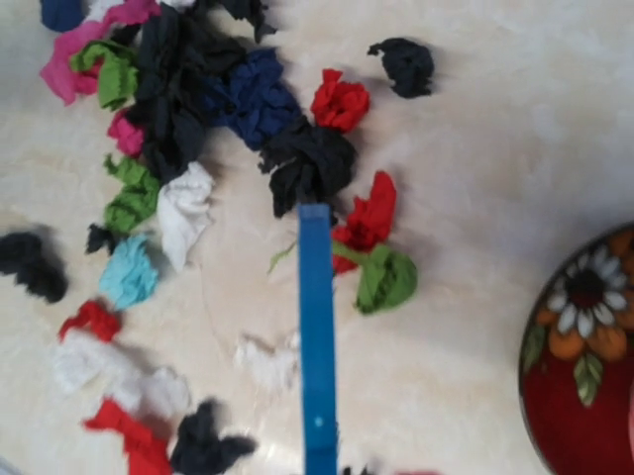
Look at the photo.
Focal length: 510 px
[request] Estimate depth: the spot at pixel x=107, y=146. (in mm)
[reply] 340 millimeters
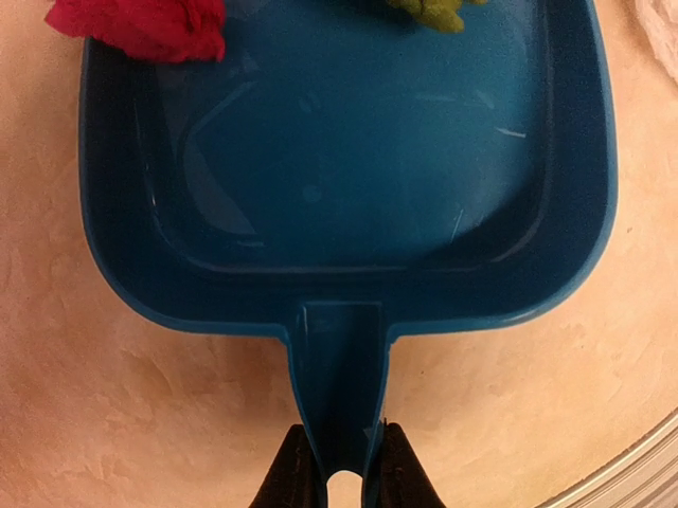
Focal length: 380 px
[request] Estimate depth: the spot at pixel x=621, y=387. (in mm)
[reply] 104 millimeters
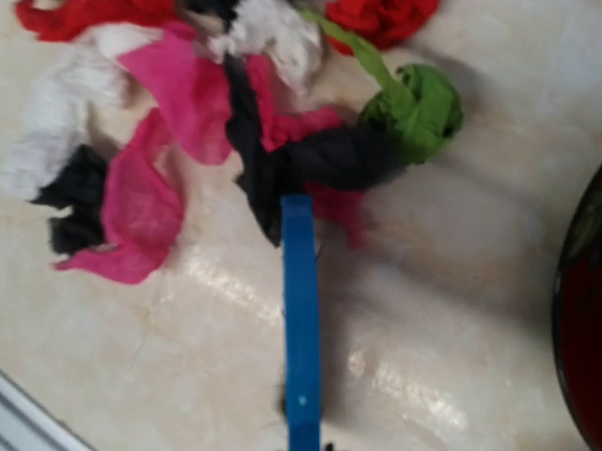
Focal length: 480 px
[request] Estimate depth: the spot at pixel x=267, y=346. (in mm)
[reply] 196 millimeters
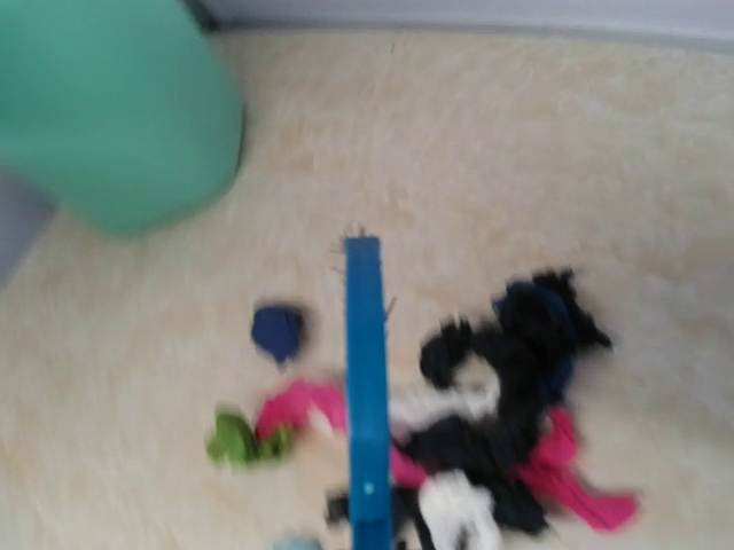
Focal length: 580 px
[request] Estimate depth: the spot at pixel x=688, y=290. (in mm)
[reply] 328 millimeters
